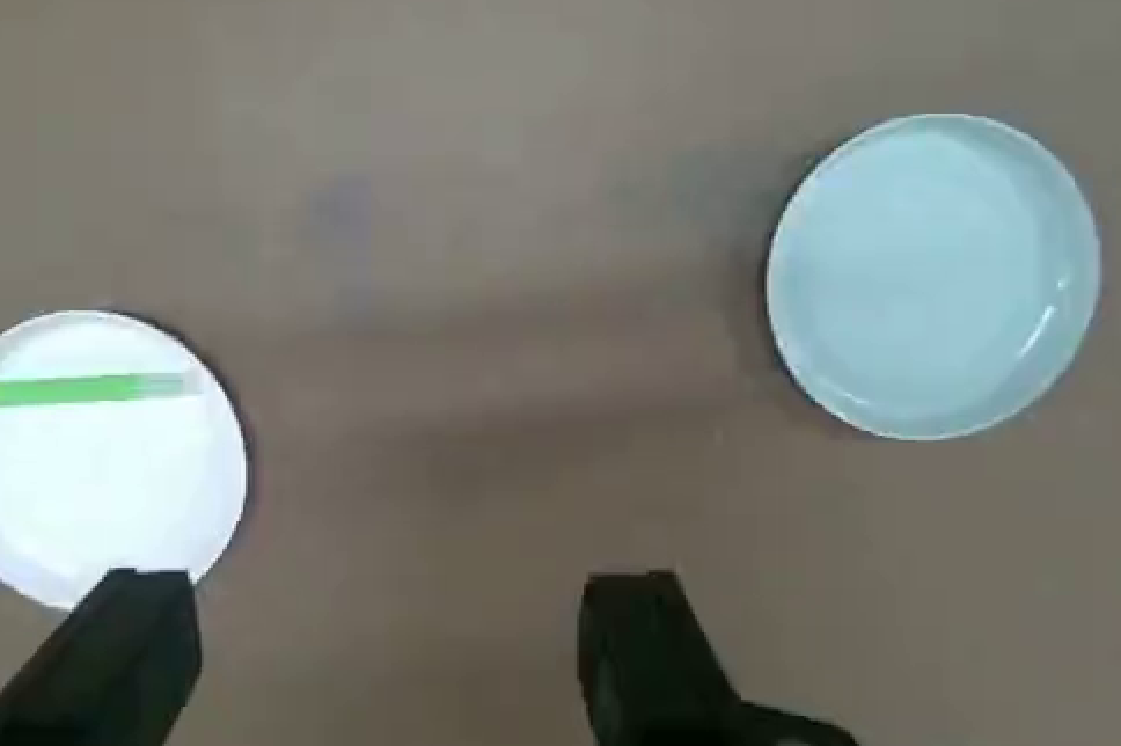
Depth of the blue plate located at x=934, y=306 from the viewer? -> 0.511 meters
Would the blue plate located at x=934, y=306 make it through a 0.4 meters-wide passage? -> Yes
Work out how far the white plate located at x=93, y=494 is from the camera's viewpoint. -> 0.537 meters
